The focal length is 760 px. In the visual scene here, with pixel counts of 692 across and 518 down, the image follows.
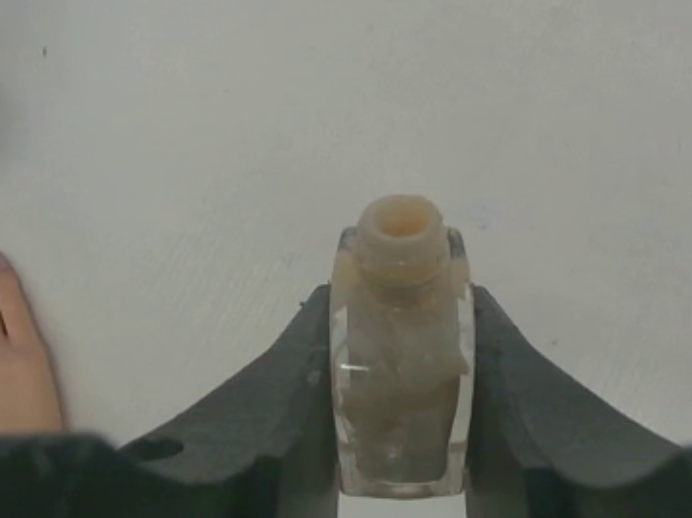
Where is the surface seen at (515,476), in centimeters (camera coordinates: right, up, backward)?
(1.5, -1.9, -6.5)

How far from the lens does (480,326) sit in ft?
0.389

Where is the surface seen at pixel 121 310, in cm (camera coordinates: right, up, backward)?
(-13.5, -3.1, -47.7)

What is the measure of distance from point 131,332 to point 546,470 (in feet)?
1.425

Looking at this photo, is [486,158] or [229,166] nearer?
[486,158]

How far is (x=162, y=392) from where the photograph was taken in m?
0.462

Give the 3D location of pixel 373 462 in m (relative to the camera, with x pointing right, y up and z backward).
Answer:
(0.004, -0.029, -0.112)

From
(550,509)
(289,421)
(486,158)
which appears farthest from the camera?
(486,158)

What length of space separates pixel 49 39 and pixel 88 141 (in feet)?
0.269

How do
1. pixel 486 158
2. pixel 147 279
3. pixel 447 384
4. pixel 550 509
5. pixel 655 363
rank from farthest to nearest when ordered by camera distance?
pixel 147 279 > pixel 486 158 > pixel 655 363 > pixel 447 384 > pixel 550 509

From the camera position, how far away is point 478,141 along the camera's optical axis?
45.0 cm

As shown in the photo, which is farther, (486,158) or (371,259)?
(486,158)

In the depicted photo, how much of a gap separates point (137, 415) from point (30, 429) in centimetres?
5.7

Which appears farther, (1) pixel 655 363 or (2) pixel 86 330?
(2) pixel 86 330

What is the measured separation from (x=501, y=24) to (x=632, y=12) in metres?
0.080

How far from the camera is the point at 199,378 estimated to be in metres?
0.460

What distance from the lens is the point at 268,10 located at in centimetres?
49.4

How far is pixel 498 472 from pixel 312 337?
0.143ft

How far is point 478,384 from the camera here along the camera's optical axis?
10.1cm

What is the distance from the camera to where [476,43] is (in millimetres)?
461

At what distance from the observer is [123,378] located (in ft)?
1.538

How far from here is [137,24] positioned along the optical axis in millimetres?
511

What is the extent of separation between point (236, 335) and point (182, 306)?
0.039 meters
